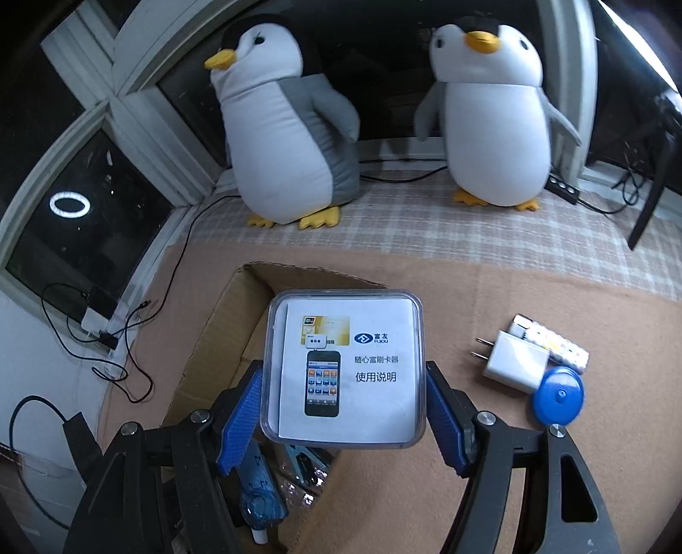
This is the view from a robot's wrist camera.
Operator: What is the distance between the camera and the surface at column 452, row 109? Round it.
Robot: About 19 centimeters from the camera.
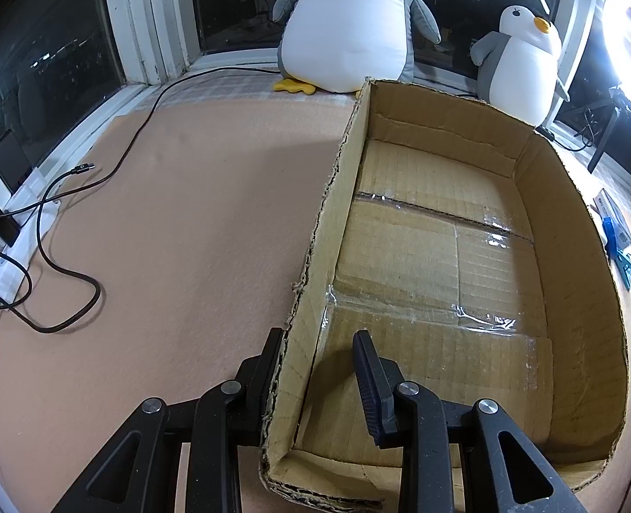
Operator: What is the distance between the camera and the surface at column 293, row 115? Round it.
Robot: About 26 centimeters from the camera.
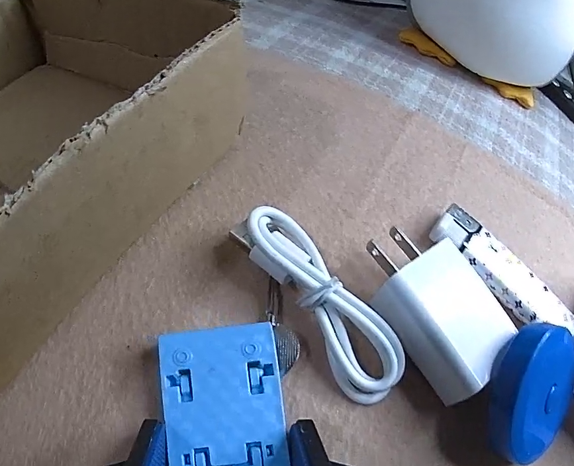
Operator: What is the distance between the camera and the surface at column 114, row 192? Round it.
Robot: About 11 centimeters from the camera.
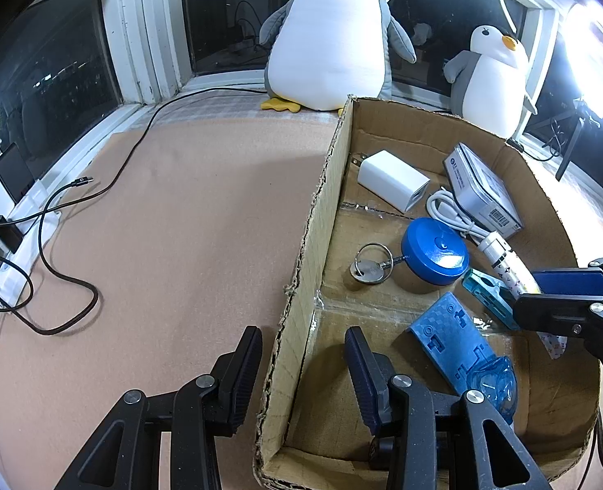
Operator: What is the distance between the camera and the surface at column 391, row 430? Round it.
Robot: About 6 centimeters from the camera.
